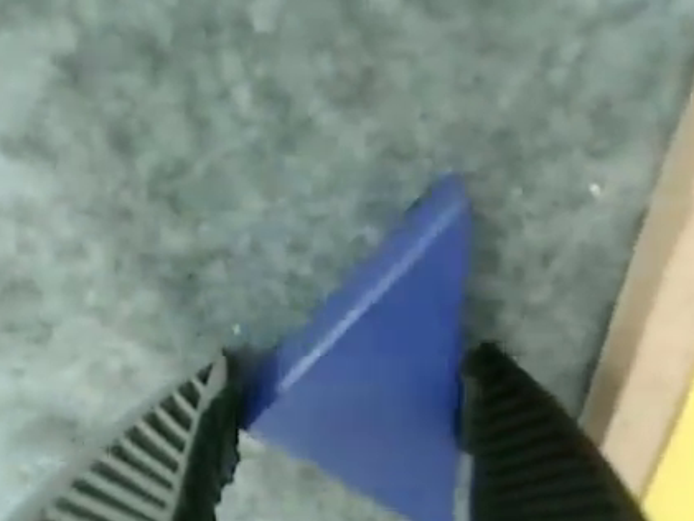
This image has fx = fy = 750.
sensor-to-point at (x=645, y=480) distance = 13.6 cm
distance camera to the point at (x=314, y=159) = 11.2 cm
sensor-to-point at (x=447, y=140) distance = 11.2 cm
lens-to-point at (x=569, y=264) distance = 12.3 cm
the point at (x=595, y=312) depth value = 12.8 cm
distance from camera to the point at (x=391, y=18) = 10.3 cm
